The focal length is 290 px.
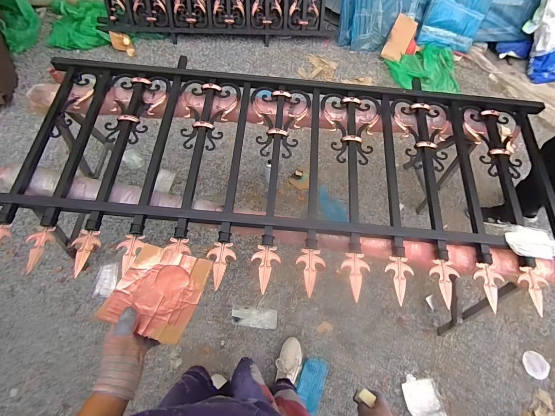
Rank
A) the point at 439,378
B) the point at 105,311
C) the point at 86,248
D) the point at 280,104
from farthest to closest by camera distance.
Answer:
the point at 439,378 → the point at 280,104 → the point at 86,248 → the point at 105,311

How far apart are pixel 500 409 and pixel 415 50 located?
2.13 meters

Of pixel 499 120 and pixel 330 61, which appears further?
pixel 330 61

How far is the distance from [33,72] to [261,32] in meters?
1.46

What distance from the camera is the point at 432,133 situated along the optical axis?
1.08 metres

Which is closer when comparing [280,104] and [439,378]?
[280,104]

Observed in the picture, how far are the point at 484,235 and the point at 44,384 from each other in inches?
67.32

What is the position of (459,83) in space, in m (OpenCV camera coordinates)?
(1.319, -0.902, 2.113)

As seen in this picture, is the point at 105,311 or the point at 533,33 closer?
the point at 105,311

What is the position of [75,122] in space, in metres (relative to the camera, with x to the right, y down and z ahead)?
(-0.740, -0.314, 1.069)

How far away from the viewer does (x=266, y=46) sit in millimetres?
2084

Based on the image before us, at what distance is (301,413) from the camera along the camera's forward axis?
57.4cm

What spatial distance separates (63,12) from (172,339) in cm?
243.1

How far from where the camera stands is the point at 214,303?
1.34 metres

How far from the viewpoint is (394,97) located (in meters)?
1.11

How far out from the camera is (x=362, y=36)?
2.07 meters

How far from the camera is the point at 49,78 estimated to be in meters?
1.79

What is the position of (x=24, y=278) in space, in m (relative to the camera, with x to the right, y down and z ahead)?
(-1.100, 0.308, 1.266)

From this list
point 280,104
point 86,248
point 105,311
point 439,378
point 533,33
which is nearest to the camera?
point 105,311

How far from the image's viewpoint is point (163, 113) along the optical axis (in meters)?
1.06

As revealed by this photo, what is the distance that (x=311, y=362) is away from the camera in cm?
127.2

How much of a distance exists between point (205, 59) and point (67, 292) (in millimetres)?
1645

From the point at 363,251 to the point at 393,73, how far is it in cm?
160.6
